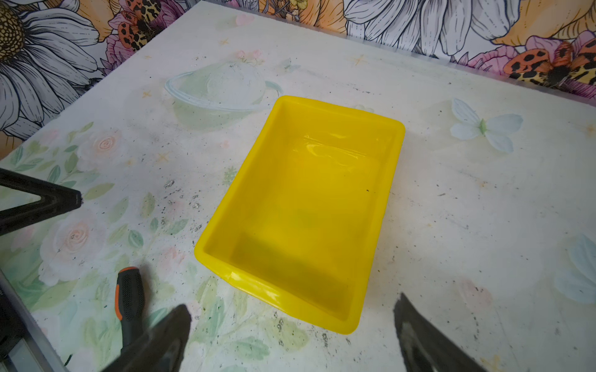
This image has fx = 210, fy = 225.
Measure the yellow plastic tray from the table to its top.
77 mm.
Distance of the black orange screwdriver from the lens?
262 mm.
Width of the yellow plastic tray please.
176 mm.
